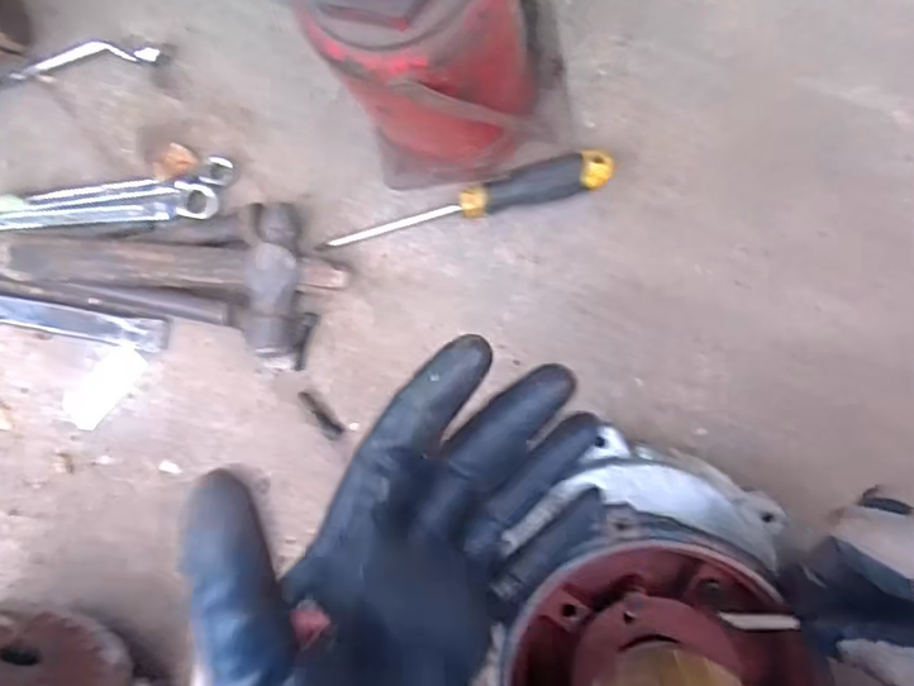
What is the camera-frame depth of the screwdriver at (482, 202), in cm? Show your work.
Opposite edges: (319, 249), (614, 162)
True size parallel to the image plane ≈ 23.9 cm
Size in the image = √((614 - 319)² + (249 - 162)²) = 308 px
Focal length ≈ 740 px
Distance from the camera = focal length · true size / size in the image = 740 · 23.9 / 308 = 57.4 cm
